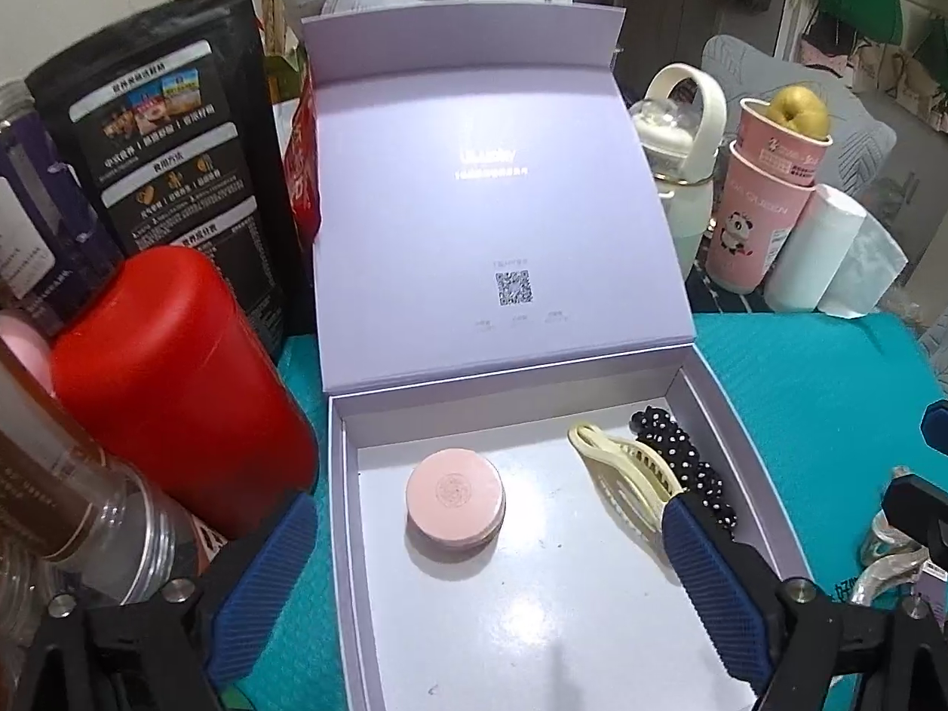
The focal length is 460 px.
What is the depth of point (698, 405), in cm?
26.6
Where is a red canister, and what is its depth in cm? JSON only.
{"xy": [162, 369], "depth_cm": 14.7}
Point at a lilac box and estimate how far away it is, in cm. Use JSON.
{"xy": [501, 294], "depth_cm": 25.6}
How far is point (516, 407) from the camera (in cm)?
27.8
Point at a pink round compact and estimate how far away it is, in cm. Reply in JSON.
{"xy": [455, 491], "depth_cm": 22.6}
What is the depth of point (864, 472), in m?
0.262
